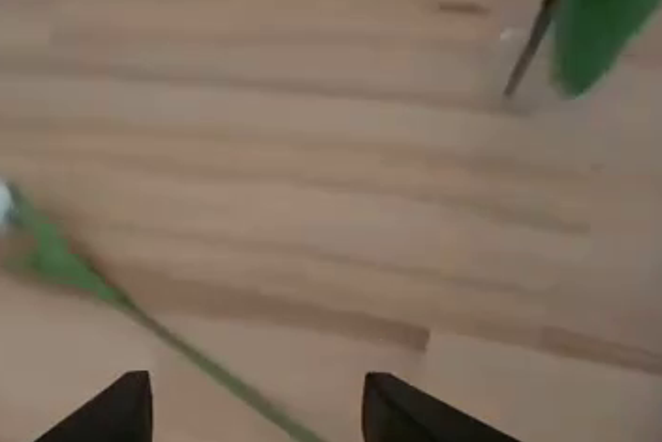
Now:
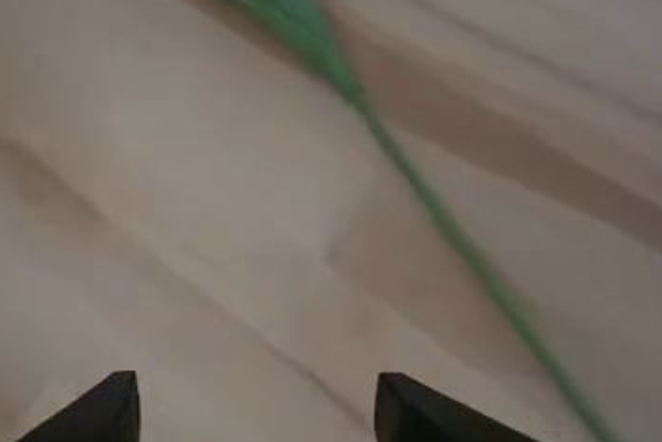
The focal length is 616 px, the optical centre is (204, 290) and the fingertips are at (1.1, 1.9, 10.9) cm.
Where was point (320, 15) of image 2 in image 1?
[79, 260]
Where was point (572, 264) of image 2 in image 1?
[299, 365]
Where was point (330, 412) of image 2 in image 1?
out of view
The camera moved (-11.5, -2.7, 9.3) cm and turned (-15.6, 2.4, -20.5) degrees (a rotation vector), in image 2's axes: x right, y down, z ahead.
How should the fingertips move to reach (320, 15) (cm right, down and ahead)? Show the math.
Same point in image 1: (79, 260)
Lens distortion: small
Without the rotation = (79, 260) rotated by (15.6, -2.4, 20.5) degrees = (95, 37)
Shift in x = 95 − 320 = -225 px
Pixels from centre = 95 − 204 = -109 px
Depth = (focal length × move right − pixels from centre × move ahead) ÷ shift = (616 × (-11.5) − (-109) × 9.3) ÷ (-225) = (-7084 − (-1013.7)) ÷ (-225) = -6070.3 ÷ (-225) = 27.0 cm
Right of the camera = (x − centre x) × depth ÷ focal length = (320 − 204) × 27.0 ÷ 616 = 5.1 cm
Down from the camera = (y − centre y) × depth ÷ focal length = (15 − 290) × 27.0 ÷ 616 = -12.1 cm
Offset = (right, down, depth) − fingertips = (5.1, -12.1, 27.0) − (1.1, 1.9, 10.9) = (4.0, -14.0, 16.1) cm
Between the fingers? no
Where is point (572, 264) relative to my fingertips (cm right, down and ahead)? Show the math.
Same point in image 1: (299, 365)
Lens distortion: small
Without the rotation = (299, 365) rotated by (15.6, -2.4, 20.5) degrees = (271, 224)
Shift in x = 271 − 572 = -301 px
Pixels from centre = 271 − 204 = 67 px
Depth = (focal length × move right − pixels from centre × move ahead) ÷ shift = (616 × (-11.5) − 67 × 9.3) ÷ (-301) = (-7084 − 623.1) ÷ (-301) = -7707.1 ÷ (-301) = 25.6 cm
Right of the camera ≈ 15.5 cm
Down from the camera ≈ -1.1 cm
Offset = (right, down, depth) − fingertips = (15.5, -1.1, 25.6) − (1.1, 1.9, 10.9) = (14.4, -3.0, 14.7) cm
Between the fingers? no
